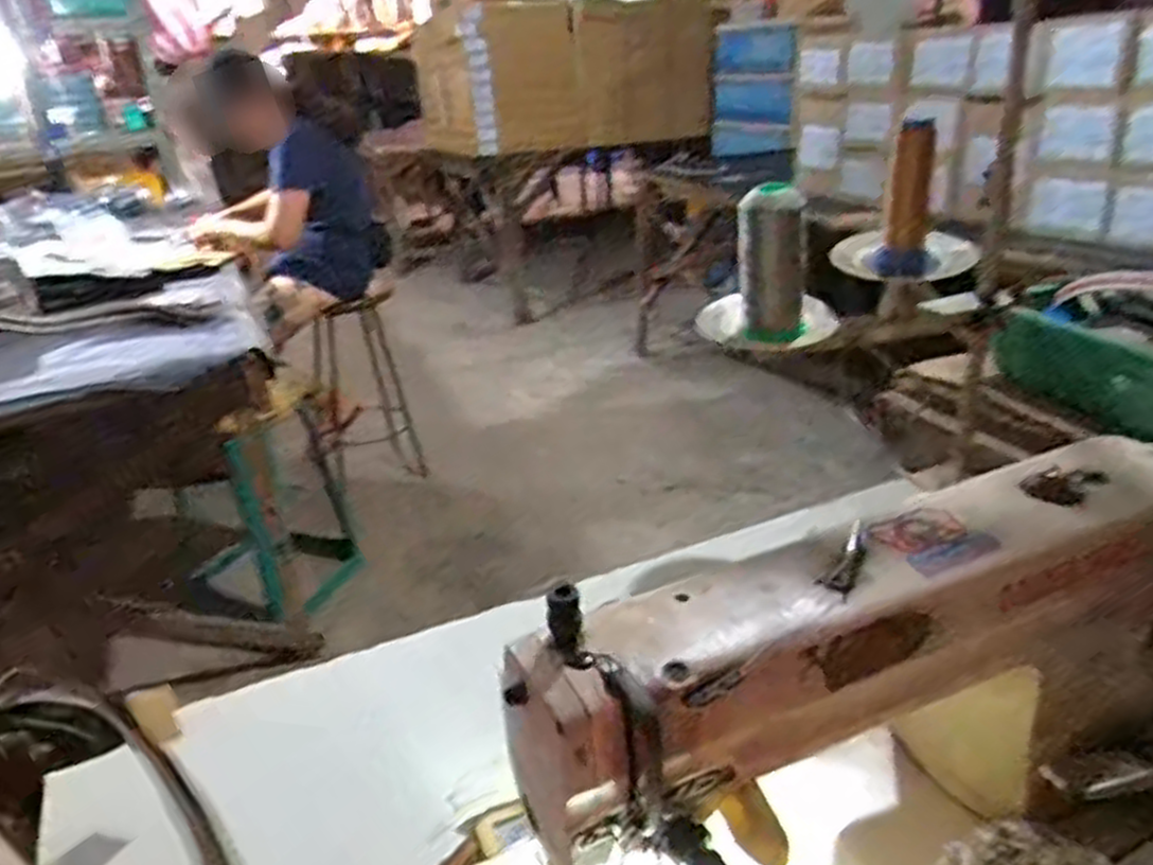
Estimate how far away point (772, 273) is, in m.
0.707
